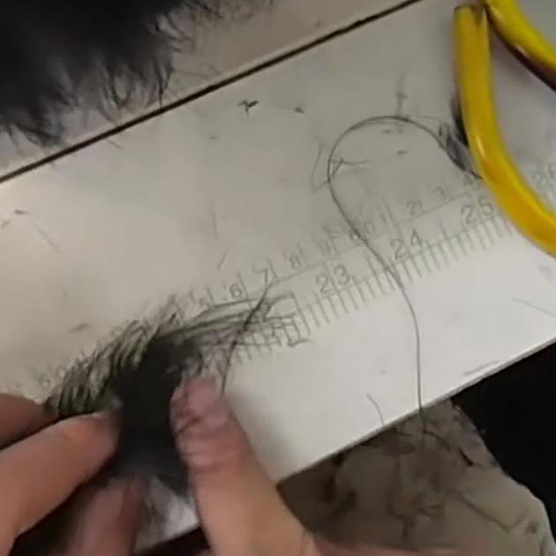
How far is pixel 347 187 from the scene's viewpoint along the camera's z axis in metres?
0.220

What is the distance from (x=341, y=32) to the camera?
220 millimetres

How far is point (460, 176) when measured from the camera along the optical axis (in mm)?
218

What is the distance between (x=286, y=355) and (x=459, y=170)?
79mm

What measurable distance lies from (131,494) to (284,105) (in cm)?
11.9

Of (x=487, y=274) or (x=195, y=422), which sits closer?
(x=195, y=422)

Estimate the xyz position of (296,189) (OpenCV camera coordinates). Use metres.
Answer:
(0.006, -0.028, 0.221)

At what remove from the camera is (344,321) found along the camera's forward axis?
0.222 m

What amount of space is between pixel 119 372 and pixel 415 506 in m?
0.208

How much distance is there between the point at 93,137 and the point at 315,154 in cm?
6.8

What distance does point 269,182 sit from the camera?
0.728ft

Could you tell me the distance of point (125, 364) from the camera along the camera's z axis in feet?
0.732

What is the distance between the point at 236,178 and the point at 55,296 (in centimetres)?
6.3

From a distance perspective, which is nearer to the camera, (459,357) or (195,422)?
(195,422)

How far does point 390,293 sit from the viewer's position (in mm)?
220

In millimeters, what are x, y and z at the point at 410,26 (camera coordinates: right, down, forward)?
(42, -81, 216)

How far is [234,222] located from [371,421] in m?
0.074

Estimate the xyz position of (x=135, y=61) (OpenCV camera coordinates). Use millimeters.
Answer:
(-44, -68, 223)

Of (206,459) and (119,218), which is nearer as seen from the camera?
(206,459)

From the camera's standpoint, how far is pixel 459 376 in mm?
220

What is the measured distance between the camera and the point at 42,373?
0.227 meters
